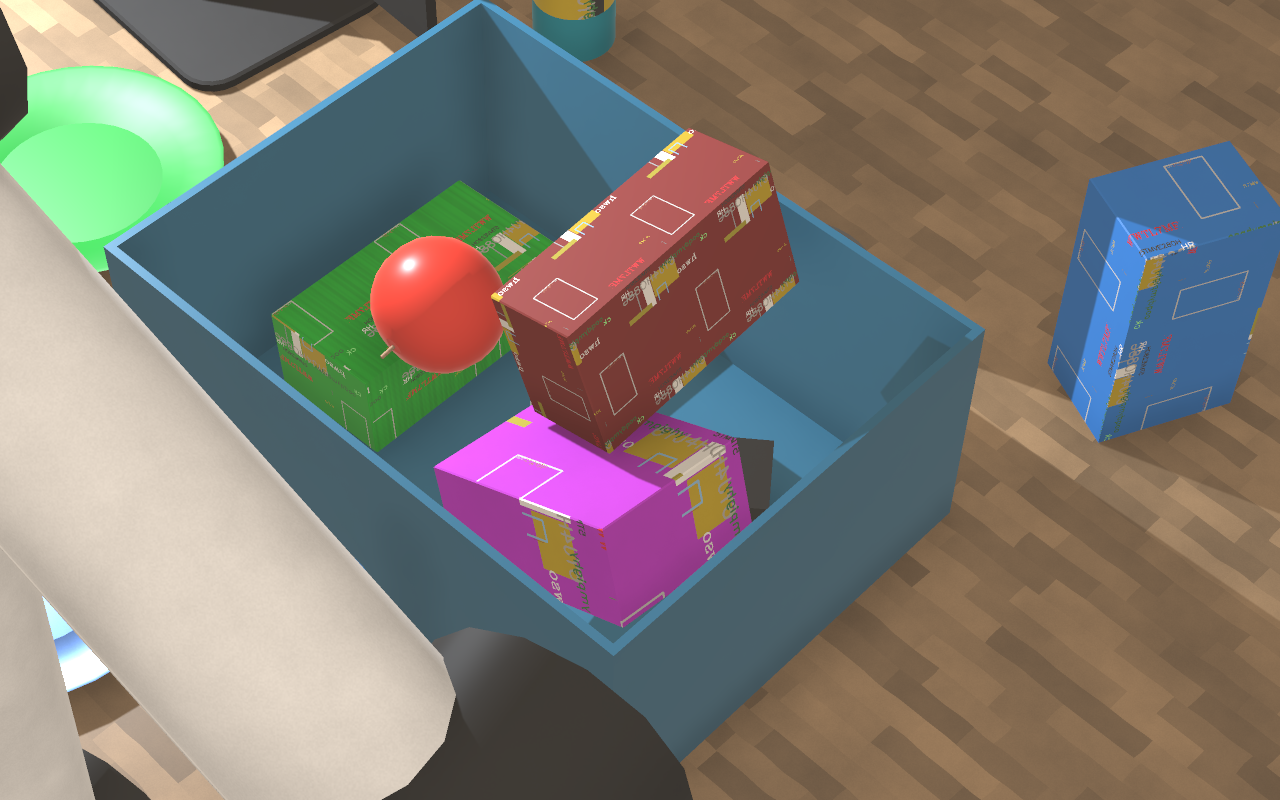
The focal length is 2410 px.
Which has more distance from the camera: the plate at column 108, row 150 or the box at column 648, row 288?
plate
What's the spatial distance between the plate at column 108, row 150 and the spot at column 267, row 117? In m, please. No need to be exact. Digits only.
0.1
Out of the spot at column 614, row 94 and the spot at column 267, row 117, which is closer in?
spot at column 614, row 94
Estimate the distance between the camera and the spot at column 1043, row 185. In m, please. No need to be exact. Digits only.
1.7
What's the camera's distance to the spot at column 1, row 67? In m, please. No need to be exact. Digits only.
0.7
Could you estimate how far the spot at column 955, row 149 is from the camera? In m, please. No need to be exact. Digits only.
1.7
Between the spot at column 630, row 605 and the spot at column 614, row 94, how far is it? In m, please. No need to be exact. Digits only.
0.3
